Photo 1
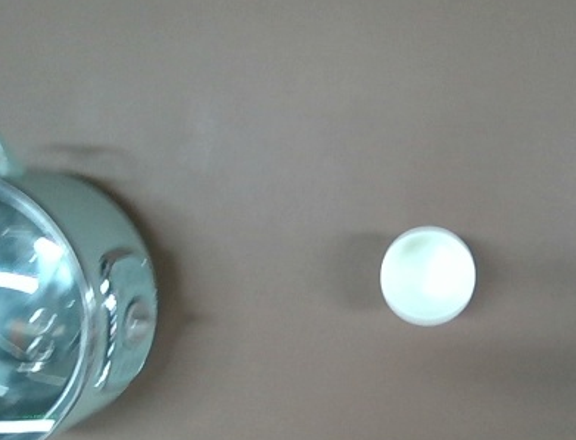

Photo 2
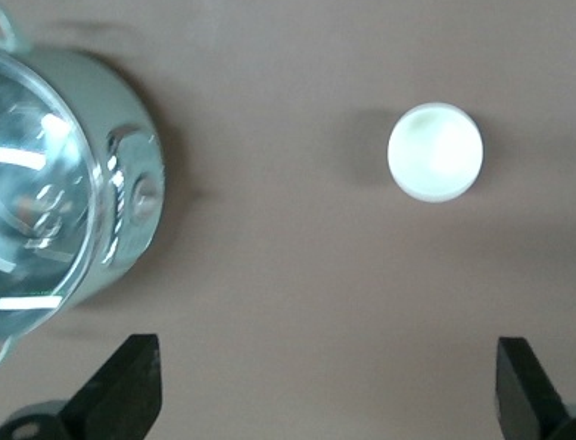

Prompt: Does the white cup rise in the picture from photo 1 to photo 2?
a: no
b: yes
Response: b: yes

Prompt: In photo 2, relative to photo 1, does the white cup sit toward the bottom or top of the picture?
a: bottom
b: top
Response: b: top

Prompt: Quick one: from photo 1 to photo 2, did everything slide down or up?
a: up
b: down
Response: a: up

